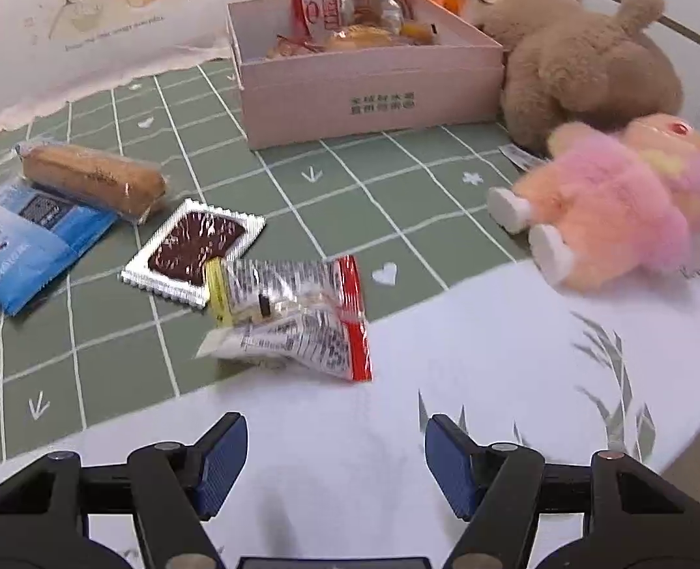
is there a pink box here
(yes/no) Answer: yes
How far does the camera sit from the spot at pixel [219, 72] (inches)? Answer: about 17.9 inches
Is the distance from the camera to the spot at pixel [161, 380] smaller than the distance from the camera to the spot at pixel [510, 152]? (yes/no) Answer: yes
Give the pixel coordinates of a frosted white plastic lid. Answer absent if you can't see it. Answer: absent
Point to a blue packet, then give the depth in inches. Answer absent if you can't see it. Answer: [27, 240], 10.5 inches
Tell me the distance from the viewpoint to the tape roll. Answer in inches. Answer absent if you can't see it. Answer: absent
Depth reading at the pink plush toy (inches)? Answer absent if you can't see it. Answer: about 9.2 inches
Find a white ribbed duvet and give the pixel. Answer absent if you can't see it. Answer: absent
